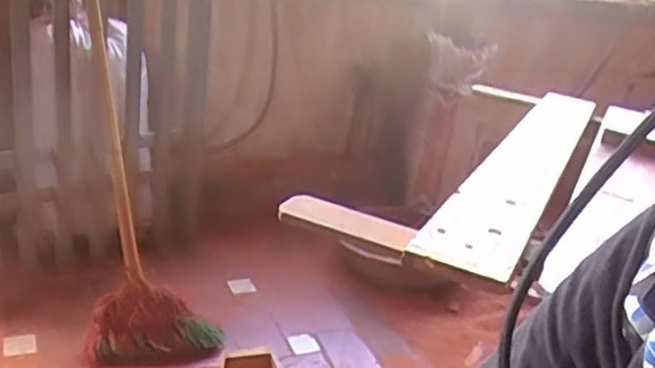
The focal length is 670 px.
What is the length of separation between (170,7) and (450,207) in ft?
5.08

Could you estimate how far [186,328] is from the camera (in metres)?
1.64

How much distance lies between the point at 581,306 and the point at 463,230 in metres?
0.41

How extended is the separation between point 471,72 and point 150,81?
1.26 metres

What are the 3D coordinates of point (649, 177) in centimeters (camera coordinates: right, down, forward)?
(46.3, -1.0, 95.9)

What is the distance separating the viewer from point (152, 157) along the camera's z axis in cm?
214.2

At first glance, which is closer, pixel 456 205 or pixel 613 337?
pixel 613 337

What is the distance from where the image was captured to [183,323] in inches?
64.32

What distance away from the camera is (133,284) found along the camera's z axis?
1.63 m

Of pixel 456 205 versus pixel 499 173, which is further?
pixel 499 173

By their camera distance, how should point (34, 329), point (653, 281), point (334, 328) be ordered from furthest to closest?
point (334, 328) → point (34, 329) → point (653, 281)

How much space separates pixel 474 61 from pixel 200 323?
1.56 meters

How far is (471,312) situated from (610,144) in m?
1.05

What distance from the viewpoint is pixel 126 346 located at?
5.308ft

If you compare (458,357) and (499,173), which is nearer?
(499,173)

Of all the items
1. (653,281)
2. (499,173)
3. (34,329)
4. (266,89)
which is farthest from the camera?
(266,89)

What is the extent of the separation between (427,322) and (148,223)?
992 millimetres

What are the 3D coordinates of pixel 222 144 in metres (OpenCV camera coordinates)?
(-0.401, -0.149, 2.534)

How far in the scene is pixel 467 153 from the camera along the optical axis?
2536mm

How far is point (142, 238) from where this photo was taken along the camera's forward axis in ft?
7.36

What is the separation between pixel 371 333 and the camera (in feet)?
6.28

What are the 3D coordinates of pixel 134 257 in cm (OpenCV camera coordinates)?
(-51.6, 19.5, 177.7)

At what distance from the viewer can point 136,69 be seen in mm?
2028
